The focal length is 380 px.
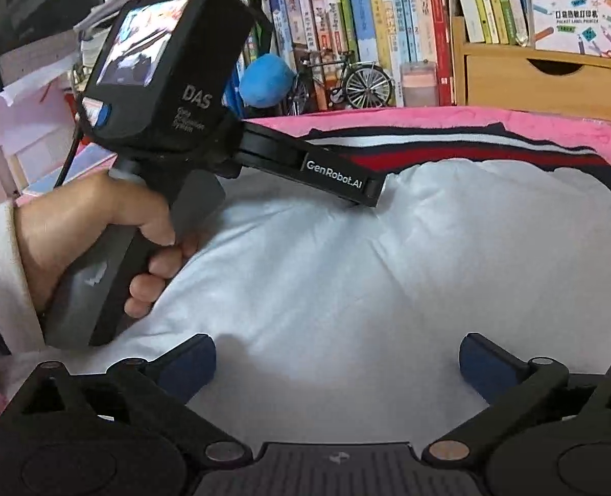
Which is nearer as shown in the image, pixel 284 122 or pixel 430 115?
pixel 430 115

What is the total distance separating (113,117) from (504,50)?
0.42 meters

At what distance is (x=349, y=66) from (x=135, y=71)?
1.292ft

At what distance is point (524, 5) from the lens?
360mm

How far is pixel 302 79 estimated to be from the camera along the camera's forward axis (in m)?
0.50

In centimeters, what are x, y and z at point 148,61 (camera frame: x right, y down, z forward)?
(-7.0, -8.0, 14.3)

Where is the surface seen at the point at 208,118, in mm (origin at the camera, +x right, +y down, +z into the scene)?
(-44, -57, 159)

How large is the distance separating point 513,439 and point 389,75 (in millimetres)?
499

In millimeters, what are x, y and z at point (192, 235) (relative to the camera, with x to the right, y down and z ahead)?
(-63, -7, 208)

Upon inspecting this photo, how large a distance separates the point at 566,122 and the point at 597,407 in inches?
15.84

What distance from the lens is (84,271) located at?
0.17m

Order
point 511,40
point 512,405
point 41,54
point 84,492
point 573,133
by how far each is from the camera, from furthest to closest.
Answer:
point 41,54
point 511,40
point 573,133
point 512,405
point 84,492

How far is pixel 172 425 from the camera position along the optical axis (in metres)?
0.06

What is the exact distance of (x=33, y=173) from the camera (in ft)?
1.96

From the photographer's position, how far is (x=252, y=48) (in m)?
0.49

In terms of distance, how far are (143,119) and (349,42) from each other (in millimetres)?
417

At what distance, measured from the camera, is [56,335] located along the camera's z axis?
0.17 m

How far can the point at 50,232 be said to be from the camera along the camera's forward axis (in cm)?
15.1

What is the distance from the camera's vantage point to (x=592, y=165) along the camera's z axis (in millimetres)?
183

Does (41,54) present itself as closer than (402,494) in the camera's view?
No

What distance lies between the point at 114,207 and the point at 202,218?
0.06 meters

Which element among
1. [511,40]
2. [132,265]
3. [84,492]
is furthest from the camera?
[511,40]

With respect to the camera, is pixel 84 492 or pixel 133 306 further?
pixel 133 306
